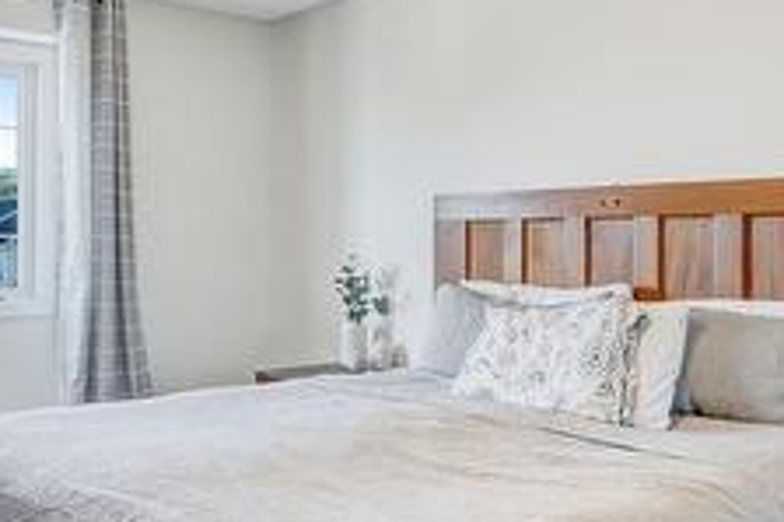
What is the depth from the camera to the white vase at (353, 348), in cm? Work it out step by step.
Edge pixels: (354, 320), (351, 372)
True size parallel to the image plane ≈ 24.0 cm
Size in pixels = √((354 − 351)² + (372 − 320)²) = 52 px
Focal length ≈ 900 px
Depth = focal length × true size / size in pixels = 900 × 24.0 / 52 = 415.4 cm
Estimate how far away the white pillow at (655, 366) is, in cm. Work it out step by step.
Edge pixels: (666, 303), (649, 429)
True size parallel to the image plane ≈ 35.7 cm
Size in pixels = √((666 − 649)² + (429 − 303)²) = 127 px
Depth = focal length × true size / size in pixels = 900 × 35.7 / 127 = 253.0 cm
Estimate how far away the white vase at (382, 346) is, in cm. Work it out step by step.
Edge pixels: (383, 316), (381, 371)
True size parallel to the image plane ≈ 25.7 cm
Size in pixels = √((383 − 381)² + (371 − 316)²) = 55 px
Depth = focal length × true size / size in pixels = 900 × 25.7 / 55 = 420.5 cm
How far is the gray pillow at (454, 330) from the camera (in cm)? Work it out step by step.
Edge pixels: (465, 283), (439, 375)
True size parallel to the image plane ≈ 35.3 cm
Size in pixels = √((465 − 439)² + (375 − 283)²) = 96 px
Depth = focal length × true size / size in pixels = 900 × 35.3 / 96 = 330.9 cm
